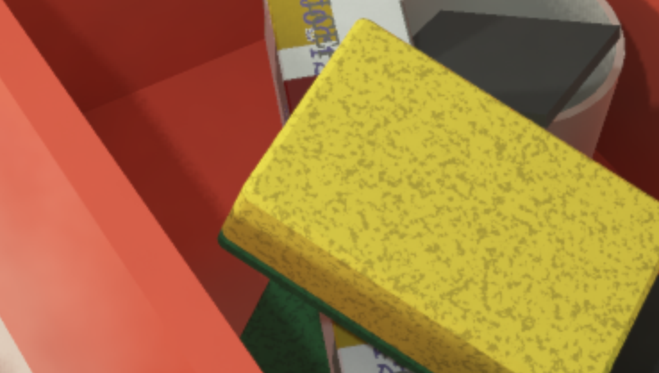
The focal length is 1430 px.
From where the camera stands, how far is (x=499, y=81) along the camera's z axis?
0.42m

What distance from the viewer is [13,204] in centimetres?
42.7

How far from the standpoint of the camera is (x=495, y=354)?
13.95 inches

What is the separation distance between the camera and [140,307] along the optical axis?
13.55 inches

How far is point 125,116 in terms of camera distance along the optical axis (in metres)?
0.59

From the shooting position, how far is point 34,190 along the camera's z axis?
1.291 feet
